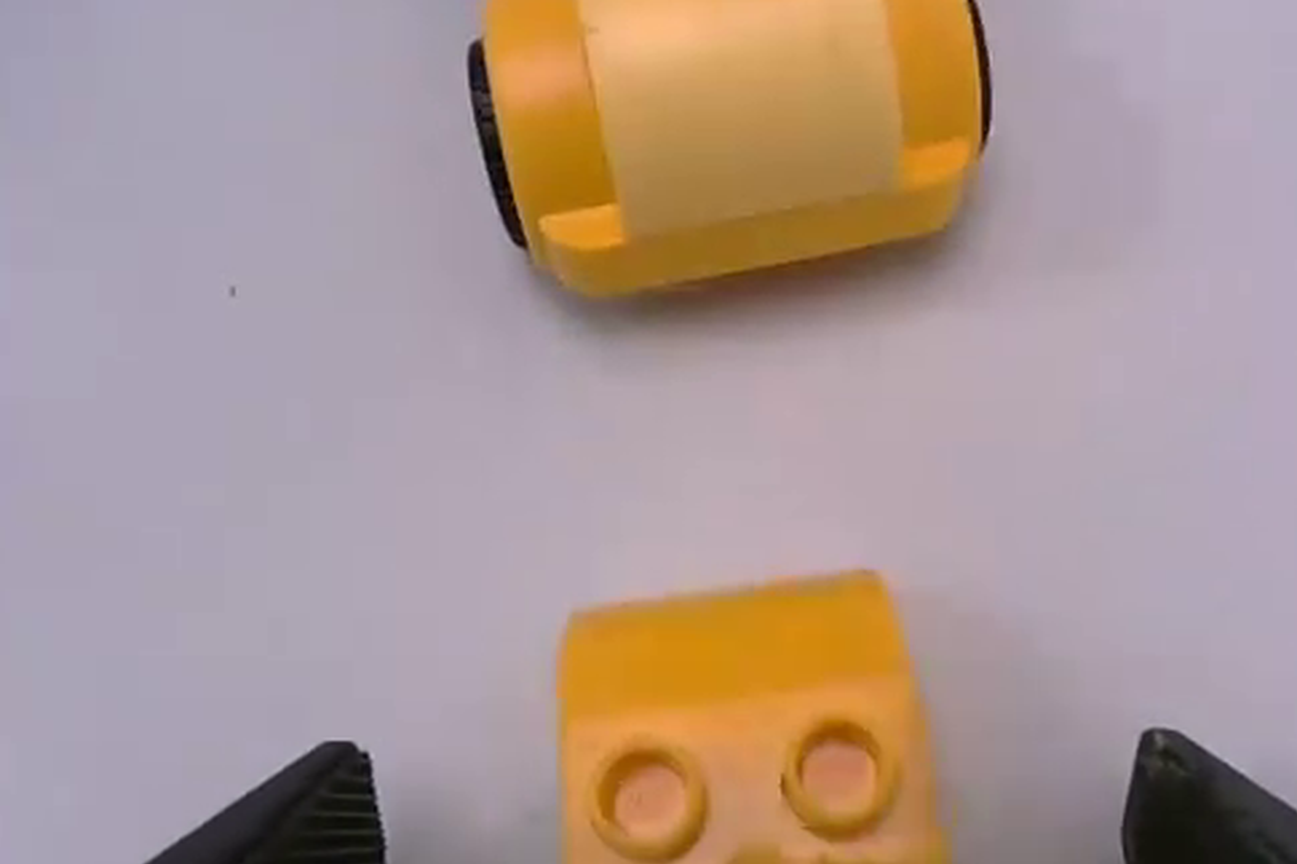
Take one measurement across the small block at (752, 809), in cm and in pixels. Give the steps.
True size ≈ 3.0 cm
Edge pixels: (562, 813), (936, 806)
Apparent size = √((936 − 562)² + (813 − 806)²) = 374 px
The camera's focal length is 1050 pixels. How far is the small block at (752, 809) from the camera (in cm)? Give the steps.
Depth = focal length × true size ÷ apparent size = 1050 × 3.0 ÷ 374 = 8.4 cm
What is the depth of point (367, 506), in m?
0.13
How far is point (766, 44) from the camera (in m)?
0.11
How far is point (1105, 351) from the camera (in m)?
0.13
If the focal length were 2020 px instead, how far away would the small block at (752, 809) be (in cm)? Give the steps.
Depth = focal length × true size ÷ apparent size = 2020 × 3.0 ÷ 374 = 16.2 cm
